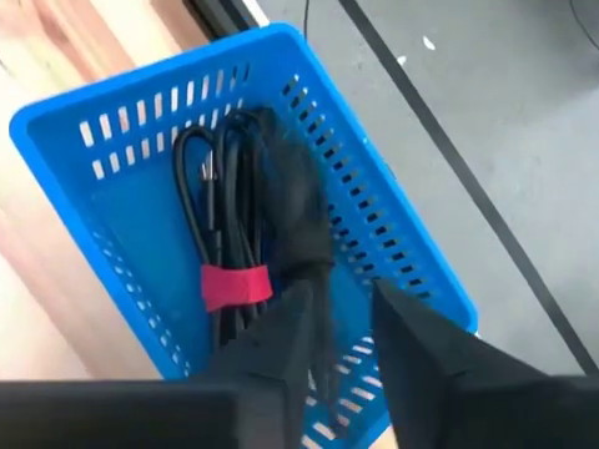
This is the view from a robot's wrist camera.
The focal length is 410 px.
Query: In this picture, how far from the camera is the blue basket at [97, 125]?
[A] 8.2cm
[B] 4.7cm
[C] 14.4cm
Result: [C]
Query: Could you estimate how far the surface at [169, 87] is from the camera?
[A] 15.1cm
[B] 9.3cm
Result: [A]
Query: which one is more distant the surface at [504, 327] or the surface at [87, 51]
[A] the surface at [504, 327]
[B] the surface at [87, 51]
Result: [A]
